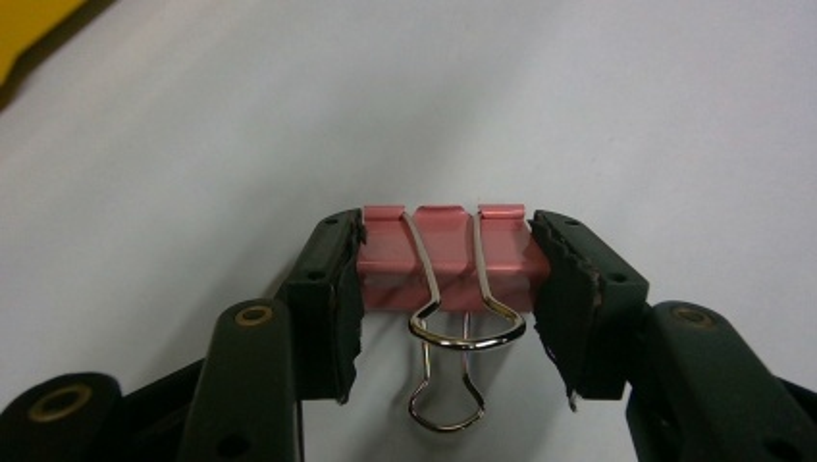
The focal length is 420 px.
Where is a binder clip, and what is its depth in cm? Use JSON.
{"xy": [446, 260], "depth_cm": 8.3}
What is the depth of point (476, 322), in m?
0.103
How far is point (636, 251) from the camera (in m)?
0.121
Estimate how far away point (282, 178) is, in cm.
12.6
